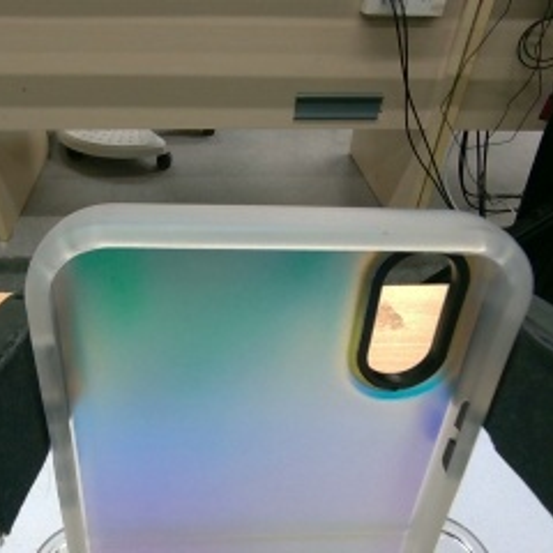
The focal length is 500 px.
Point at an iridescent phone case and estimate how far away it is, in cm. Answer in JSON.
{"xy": [240, 445], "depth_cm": 8.3}
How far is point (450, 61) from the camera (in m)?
1.167
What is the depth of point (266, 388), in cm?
7.8
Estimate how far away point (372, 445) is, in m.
0.085
